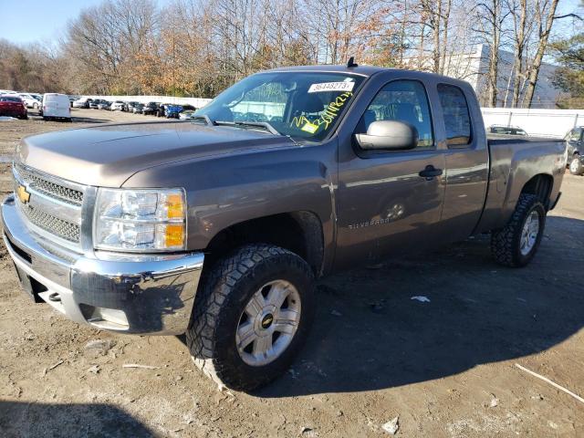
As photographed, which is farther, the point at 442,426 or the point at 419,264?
the point at 419,264

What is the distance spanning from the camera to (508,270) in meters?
5.40

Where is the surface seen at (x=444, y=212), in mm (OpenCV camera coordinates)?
(1277, -57, 4012)

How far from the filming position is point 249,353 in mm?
2889

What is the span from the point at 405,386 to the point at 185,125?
2361mm

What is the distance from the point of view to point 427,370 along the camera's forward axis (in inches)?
128

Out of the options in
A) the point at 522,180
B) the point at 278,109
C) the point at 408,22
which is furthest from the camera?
the point at 408,22

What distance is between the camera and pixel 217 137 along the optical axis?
2.95 m

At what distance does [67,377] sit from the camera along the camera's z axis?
290 cm

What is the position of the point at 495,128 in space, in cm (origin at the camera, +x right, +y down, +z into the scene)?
(742, -330, 1747)

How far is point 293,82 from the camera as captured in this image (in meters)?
3.74

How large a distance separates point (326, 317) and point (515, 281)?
2387 mm

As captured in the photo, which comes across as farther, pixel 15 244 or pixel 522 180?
pixel 522 180

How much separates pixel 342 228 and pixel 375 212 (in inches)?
12.8

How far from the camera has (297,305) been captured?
9.92 feet

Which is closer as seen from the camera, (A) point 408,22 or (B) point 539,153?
(B) point 539,153

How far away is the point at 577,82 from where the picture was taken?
1437 inches

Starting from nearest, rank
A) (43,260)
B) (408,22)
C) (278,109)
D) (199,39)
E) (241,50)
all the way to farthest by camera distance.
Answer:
1. (43,260)
2. (278,109)
3. (408,22)
4. (241,50)
5. (199,39)

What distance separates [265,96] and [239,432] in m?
2.41

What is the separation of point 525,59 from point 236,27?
2295 cm

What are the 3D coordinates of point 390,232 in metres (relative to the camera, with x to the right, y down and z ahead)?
(0.73, 0.10, 3.56)

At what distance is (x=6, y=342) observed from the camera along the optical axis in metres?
3.21

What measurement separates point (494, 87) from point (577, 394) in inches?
1352
